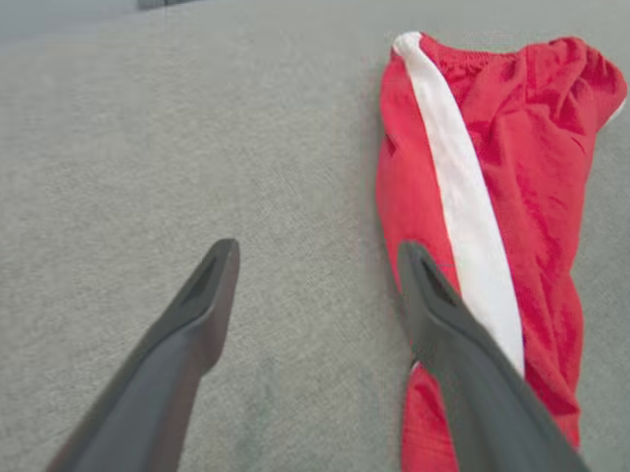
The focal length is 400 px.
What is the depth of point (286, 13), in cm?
36.4
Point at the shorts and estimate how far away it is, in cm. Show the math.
Pixel: (518, 156)
Opposite edges: (380, 215), (578, 242)
Apparent size = sqrt((578 - 380)^2 + (242 - 215)^2) = 200 px
Physical size: about 11.2 cm
Distance from the camera = focal length * physical size / apparent size = 400 * 11.2 / 200 = 22.4 cm
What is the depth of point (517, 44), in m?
0.39
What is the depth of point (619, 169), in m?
0.31
